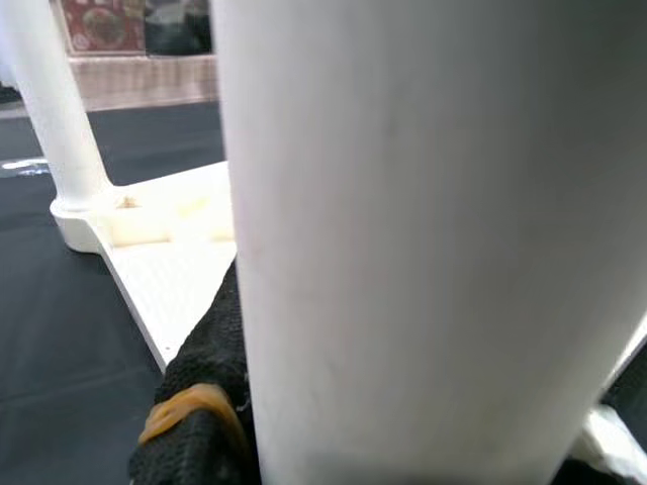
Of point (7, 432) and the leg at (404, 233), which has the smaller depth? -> the leg at (404, 233)
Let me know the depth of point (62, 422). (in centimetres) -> 20.2 cm
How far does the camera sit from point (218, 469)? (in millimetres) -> 63 mm
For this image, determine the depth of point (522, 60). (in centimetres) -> 4.4 cm
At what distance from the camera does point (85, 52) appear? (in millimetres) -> 946 mm
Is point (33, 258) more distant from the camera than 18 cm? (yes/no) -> yes
